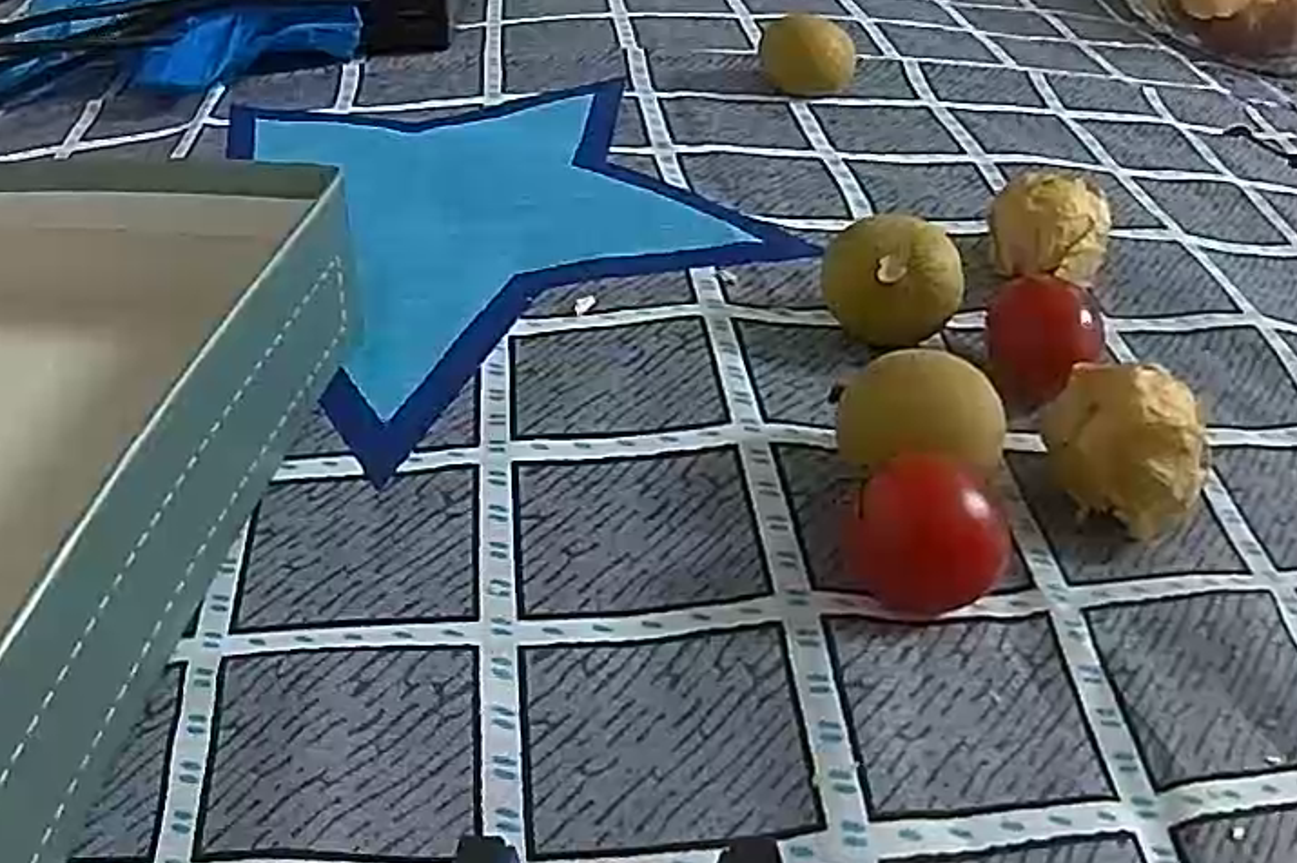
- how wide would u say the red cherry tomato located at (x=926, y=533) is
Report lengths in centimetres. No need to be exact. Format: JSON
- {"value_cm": 2}
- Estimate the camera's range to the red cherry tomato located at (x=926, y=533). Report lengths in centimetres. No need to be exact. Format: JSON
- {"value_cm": 15}
